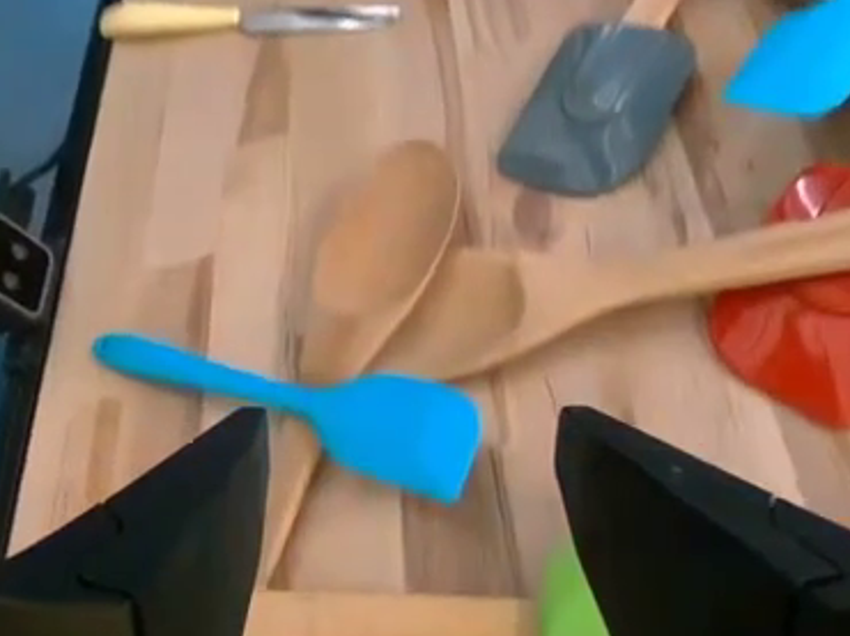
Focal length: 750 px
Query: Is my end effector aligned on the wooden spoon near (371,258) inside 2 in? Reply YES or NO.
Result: YES
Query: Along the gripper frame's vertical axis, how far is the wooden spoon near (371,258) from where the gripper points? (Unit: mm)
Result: The up/down move of the end effector in its own frame that lines it up with the wooden spoon near (371,258) is 38 mm down.
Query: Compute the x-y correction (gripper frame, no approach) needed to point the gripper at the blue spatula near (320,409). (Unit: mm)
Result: To center the blue spatula near (320,409) on the tool axis, the gripper moves 25 mm left and 82 mm down.
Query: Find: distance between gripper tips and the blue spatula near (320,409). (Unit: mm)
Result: The fingertips are 179 mm from the blue spatula near (320,409).
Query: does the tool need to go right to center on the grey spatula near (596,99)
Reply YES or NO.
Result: YES
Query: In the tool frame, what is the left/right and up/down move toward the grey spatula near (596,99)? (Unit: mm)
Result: Aligning the claw with the grey spatula near (596,99) in the end effector's frame takes 93 mm right and 26 mm up.
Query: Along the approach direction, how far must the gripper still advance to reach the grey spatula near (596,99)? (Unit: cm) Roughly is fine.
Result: 24 cm in the pointing direction.
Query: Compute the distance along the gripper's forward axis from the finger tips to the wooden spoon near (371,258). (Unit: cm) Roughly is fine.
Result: 21 cm ahead.
